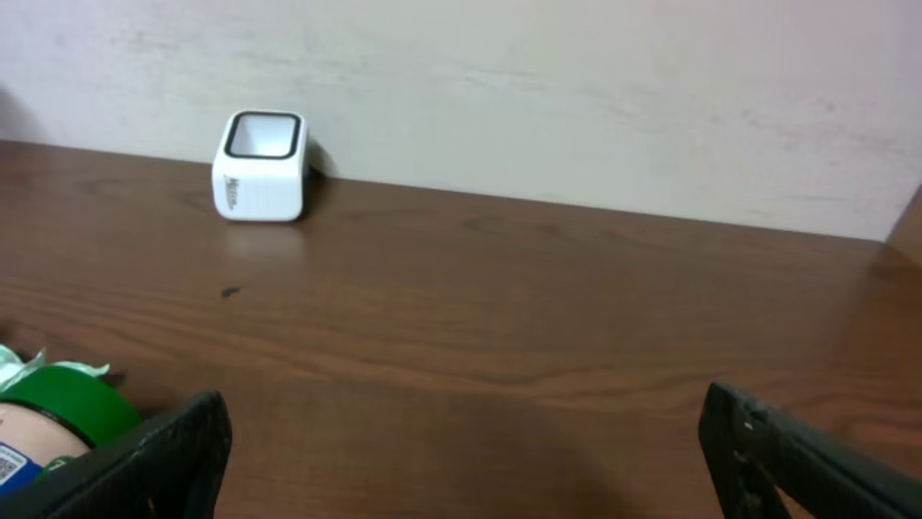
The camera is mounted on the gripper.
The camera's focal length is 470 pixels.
### how far is it the white barcode scanner at (257, 167) to the green Knorr lid at (59, 389)
(Unit: cm) Return JSON.
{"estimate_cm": 29.6}

### Identify the one closer to the camera: the white barcode scanner or the green Knorr lid. Return JSON.
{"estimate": "green Knorr lid"}

### Before the grasp: does the white barcode scanner fit within a 20 cm grip aperture? Return JSON.
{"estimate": true}

